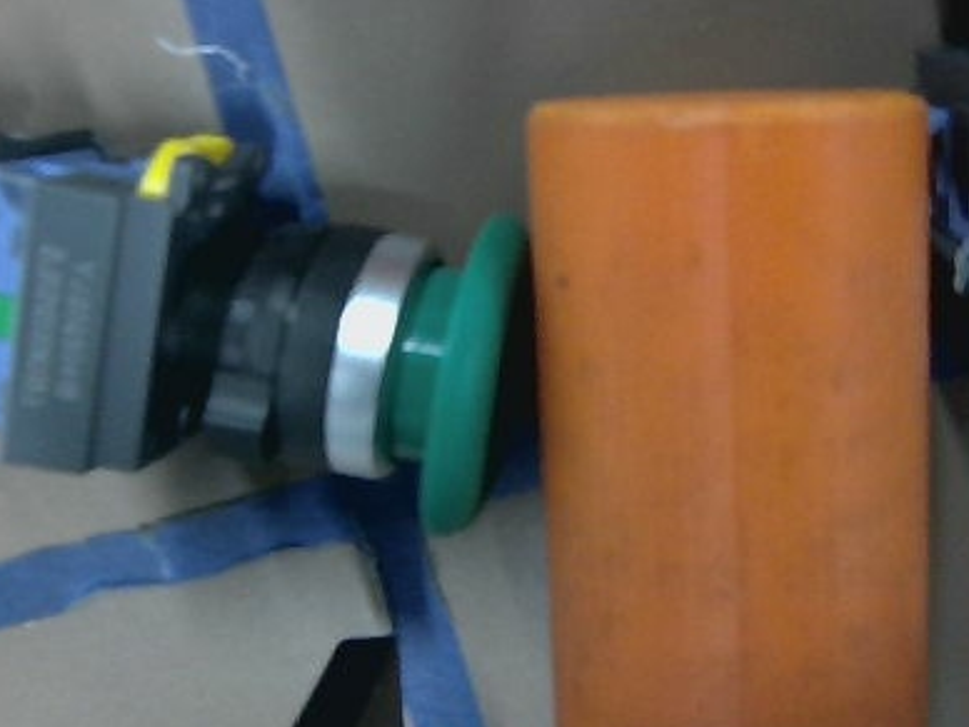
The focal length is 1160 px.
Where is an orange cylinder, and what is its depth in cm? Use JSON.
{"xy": [730, 243], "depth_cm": 11.6}
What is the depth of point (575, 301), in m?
0.12
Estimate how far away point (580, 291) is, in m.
0.12
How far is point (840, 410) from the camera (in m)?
0.12
